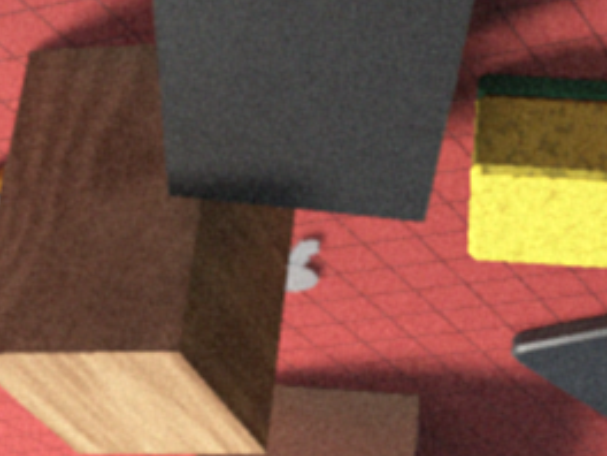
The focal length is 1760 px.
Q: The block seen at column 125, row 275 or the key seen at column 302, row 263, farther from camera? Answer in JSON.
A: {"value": "key"}
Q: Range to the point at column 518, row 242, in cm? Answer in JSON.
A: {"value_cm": 48.7}
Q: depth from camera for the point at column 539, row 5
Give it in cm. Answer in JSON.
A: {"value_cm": 43.2}
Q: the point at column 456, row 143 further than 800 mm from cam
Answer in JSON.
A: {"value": false}
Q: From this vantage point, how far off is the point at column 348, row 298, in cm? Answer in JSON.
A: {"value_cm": 61.2}
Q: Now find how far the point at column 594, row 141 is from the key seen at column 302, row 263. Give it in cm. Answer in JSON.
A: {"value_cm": 15.4}
